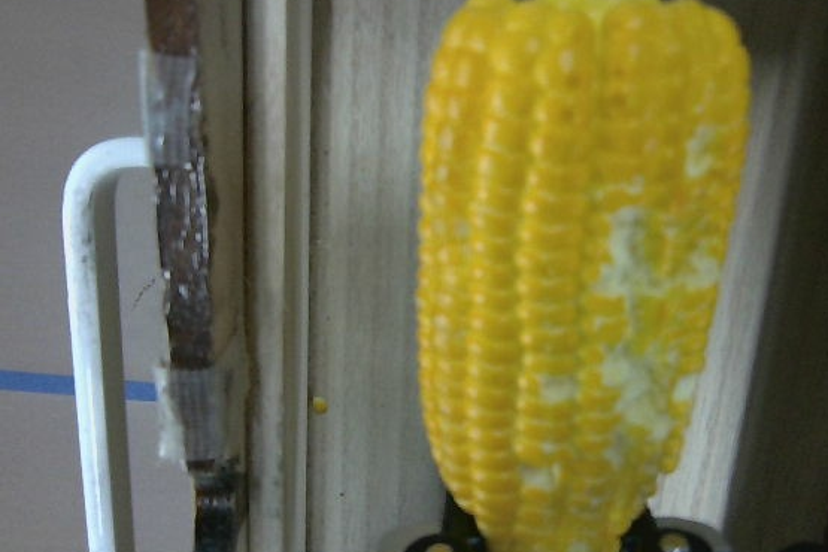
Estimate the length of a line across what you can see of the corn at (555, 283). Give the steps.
Physical span ≈ 4.6 cm
Opposite edges: (420, 272), (714, 296)
Apparent span = √((714 - 420)² + (296 - 272)²) = 295 px
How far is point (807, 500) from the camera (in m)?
0.232
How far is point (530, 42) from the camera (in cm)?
9.4
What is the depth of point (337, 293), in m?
0.198
